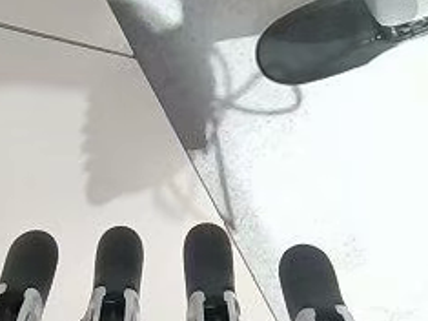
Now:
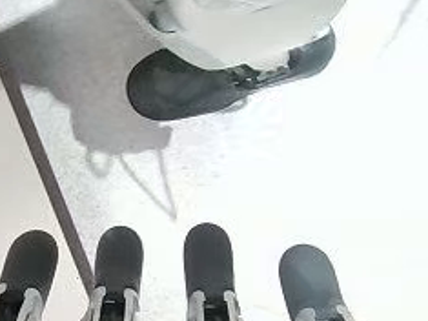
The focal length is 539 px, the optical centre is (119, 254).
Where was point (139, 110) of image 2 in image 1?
[268, 74]
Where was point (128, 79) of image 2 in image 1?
[258, 43]
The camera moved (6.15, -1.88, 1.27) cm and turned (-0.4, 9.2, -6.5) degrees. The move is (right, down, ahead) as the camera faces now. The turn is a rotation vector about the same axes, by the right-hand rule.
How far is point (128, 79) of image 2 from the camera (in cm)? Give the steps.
Match in image 1: (258, 43)
Lens distortion: small
Corrected for the turn = (258, 43) rotated by (0.4, -9.2, 6.5) degrees = (191, 57)
Parallax in x = 191 − 128 = 63 px
Pixels from centre = 191 − 119 = 72 px
Depth = (focal length × move right − pixels from centre × move ahead) / parallax = (539 × 6.15 − 72 × 1.27) / 63 = (3314.85 − 91.44) / 63 = 3223.41 / 63 = 51.2 cm
